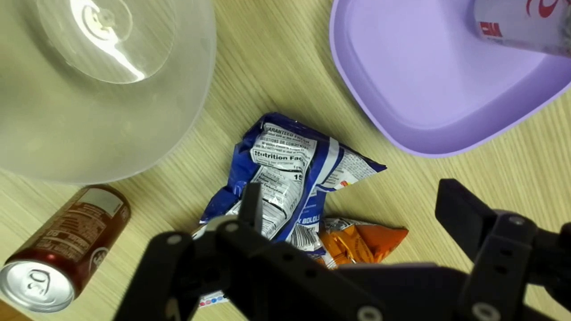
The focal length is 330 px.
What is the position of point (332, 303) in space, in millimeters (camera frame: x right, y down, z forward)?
(10, 32, 72)

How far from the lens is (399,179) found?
0.329m

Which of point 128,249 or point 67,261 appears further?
point 128,249

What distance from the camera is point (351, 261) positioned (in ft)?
1.028

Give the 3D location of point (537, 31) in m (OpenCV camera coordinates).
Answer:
(0.149, -0.075, 0.195)

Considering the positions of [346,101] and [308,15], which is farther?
[346,101]

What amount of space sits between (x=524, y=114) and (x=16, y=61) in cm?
42.3

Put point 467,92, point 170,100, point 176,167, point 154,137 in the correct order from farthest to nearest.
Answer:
point 176,167, point 467,92, point 170,100, point 154,137

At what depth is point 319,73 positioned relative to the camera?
280 mm

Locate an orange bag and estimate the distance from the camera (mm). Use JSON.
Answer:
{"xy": [356, 242], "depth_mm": 302}

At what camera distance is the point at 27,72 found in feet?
0.897

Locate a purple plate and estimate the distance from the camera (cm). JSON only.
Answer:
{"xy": [428, 80], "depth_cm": 28.3}

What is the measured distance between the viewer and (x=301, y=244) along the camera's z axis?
1.000 ft

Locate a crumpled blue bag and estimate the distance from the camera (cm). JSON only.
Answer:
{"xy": [285, 169], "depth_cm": 26.1}

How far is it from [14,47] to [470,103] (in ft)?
1.276

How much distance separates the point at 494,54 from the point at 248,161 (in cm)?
22.7

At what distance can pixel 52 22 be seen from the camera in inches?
10.15

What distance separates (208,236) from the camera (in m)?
0.114

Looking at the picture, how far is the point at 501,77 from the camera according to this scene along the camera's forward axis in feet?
0.929

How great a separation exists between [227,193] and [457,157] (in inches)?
8.79
